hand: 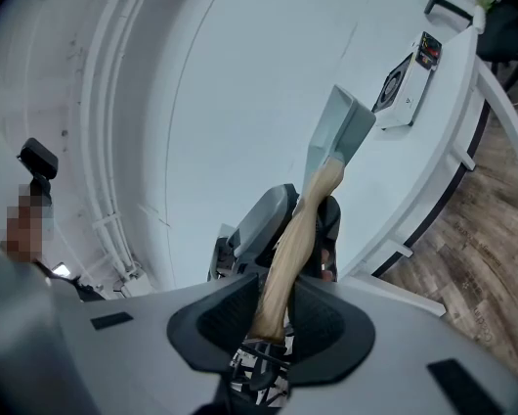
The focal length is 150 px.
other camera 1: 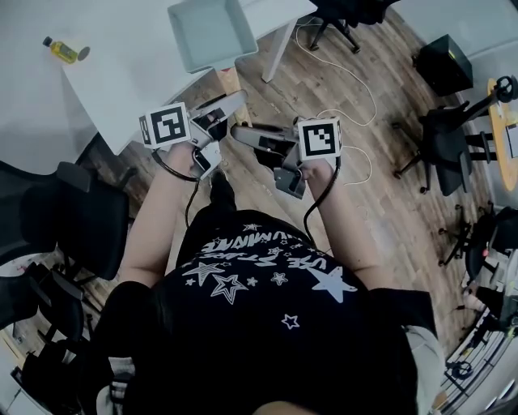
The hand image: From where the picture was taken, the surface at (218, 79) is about 32 inches away.
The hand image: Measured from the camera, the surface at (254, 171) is 39 inches away.
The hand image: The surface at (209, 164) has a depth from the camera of 43 inches.
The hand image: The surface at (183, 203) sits 54 inches from the camera.
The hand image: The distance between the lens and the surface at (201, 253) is 63 inches.
